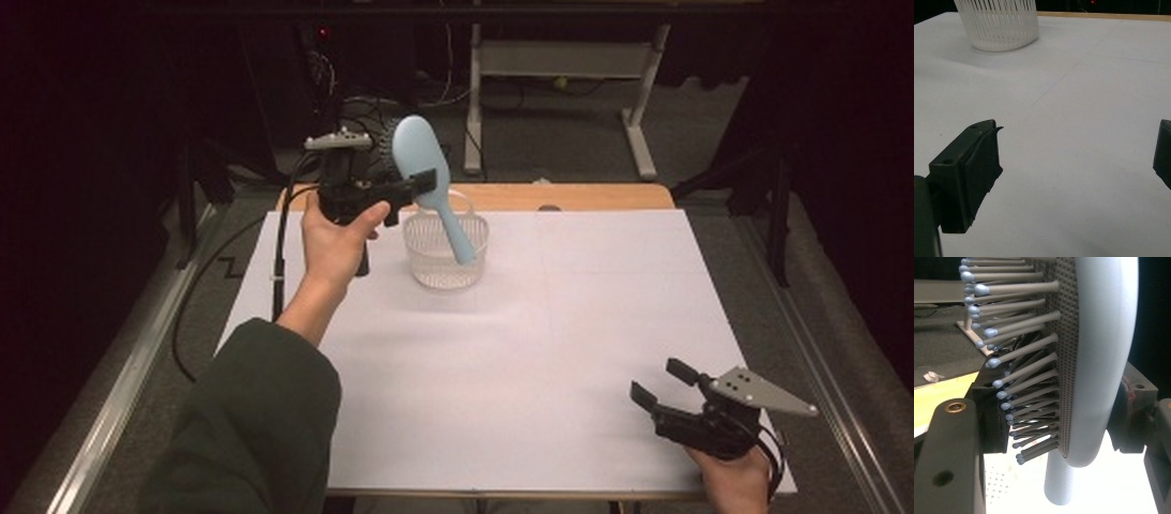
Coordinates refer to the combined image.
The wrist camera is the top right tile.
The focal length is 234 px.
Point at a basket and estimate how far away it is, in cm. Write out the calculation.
Position in the image: (997, 20)
Edge pixels: (964, 25), (1037, 25)
Size in the image = 1037 − 964 = 73 px
Physical size ≈ 11.4 cm
Depth = focal length × physical size / size in the image = 234 × 11.4 / 73 = 36.5 cm
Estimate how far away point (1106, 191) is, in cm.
16.1
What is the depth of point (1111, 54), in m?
0.318
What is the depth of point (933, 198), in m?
0.066
